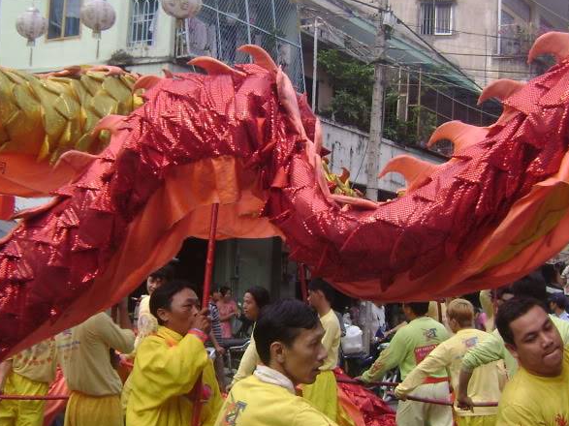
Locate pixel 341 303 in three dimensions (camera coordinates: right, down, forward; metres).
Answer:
(1.01, 1.60, 16.93)

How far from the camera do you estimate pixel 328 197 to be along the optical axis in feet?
11.3

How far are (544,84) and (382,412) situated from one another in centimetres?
459

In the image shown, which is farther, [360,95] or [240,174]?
[360,95]

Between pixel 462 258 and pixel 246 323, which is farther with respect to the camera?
pixel 246 323

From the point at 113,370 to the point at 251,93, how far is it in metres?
2.36

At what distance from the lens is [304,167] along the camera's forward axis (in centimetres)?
358

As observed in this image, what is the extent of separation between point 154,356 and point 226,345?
5242 mm

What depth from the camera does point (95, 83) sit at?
15.3 feet

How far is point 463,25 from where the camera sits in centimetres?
2257

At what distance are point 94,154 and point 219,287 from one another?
1074cm

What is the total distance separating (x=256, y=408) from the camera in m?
2.78

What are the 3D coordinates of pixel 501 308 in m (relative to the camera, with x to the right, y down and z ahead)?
(0.76, 0.33, 3.33)

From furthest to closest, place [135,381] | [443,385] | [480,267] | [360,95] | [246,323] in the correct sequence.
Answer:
[360,95], [246,323], [443,385], [135,381], [480,267]

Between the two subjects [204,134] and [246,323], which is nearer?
[204,134]

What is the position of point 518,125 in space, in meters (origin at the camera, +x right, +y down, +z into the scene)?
(0.75, -0.28, 3.05)

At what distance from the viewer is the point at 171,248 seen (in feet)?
14.0

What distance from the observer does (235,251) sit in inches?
621

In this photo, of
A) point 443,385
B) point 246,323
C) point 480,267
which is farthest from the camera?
point 246,323

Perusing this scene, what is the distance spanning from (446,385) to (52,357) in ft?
9.53

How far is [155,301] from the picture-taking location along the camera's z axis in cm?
459

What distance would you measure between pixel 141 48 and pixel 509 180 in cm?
1217

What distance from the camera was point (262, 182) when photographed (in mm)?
3699
